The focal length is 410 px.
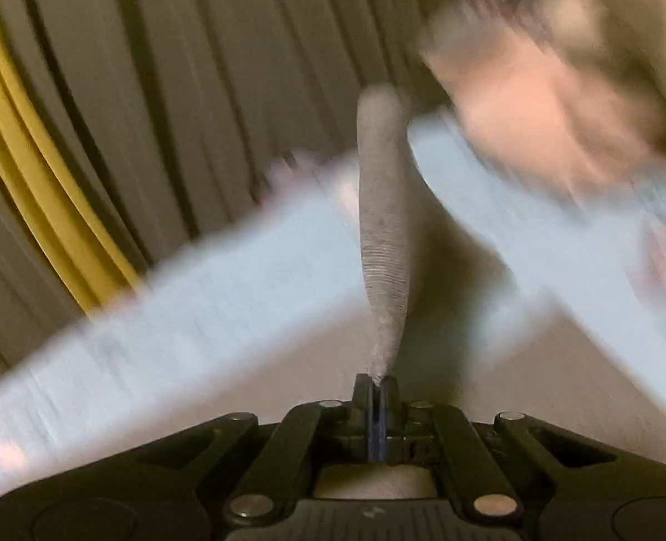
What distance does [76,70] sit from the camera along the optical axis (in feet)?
2.818

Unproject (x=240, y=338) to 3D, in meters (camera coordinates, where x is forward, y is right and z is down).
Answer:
(0.362, -0.084, 0.060)

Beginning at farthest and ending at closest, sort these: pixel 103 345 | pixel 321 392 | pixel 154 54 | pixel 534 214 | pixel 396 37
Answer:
pixel 396 37 → pixel 154 54 → pixel 103 345 → pixel 534 214 → pixel 321 392

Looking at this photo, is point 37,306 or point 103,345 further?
point 37,306

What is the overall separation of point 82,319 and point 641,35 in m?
1.385

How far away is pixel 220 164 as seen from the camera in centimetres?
116.5

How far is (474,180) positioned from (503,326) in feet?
0.643

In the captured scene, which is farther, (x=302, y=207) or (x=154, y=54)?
(x=154, y=54)

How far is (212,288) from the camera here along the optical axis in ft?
1.441

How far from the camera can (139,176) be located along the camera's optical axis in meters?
1.073

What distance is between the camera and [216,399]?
31.7 cm

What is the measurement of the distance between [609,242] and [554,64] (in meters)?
0.164

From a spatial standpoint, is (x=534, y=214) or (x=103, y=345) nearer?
(x=534, y=214)

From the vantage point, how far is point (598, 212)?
11.90 inches

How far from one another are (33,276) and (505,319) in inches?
49.17

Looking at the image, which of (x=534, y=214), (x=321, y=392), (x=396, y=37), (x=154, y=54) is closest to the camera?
(x=321, y=392)

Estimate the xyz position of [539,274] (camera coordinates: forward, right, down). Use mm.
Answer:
(283, 156, 2)

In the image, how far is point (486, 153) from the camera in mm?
414

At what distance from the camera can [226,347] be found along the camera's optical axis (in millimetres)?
360

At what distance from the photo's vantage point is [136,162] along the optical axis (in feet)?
3.451

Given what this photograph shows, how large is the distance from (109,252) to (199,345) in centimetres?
85.4

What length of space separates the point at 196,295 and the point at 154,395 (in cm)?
12.9

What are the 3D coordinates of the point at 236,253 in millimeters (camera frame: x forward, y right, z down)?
(472, -113, -20)
